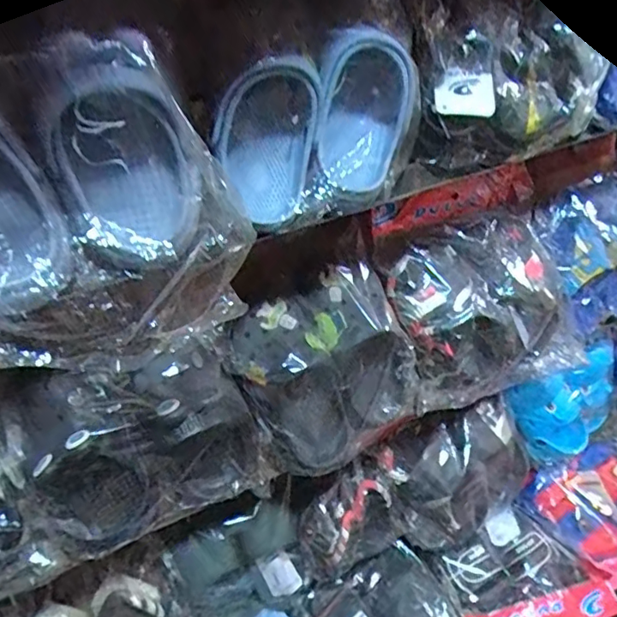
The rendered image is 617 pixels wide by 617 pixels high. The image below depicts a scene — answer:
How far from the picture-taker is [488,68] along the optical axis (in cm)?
41.6

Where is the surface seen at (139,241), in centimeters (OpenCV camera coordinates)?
(-10.6, -4.2, 34.3)

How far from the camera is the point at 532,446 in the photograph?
75.3 cm

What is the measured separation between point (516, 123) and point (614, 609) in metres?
0.615

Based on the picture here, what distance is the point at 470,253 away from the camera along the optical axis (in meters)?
0.561

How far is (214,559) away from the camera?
59.7 cm

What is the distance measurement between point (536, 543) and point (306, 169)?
60.9cm

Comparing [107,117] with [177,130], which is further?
[177,130]

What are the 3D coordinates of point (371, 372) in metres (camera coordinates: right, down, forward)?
(0.058, 0.059, 0.508)

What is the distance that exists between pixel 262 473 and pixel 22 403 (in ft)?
0.719

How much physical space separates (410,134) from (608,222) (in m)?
0.326

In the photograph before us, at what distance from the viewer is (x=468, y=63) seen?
0.419 meters

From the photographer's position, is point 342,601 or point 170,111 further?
point 342,601

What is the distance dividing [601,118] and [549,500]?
20.39 inches

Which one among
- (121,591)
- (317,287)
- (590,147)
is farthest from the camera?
(590,147)

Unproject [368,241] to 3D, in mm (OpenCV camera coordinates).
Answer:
(60, -68, 553)

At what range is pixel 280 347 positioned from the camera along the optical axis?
1.604 feet

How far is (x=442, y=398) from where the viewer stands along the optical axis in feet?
1.839

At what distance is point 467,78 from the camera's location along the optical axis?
432 mm

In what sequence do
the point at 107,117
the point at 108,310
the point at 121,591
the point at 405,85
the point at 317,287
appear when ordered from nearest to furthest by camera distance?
the point at 107,117 → the point at 108,310 → the point at 405,85 → the point at 317,287 → the point at 121,591

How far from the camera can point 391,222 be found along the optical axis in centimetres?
55.7

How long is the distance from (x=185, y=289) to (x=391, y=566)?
559mm

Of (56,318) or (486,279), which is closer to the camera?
(56,318)
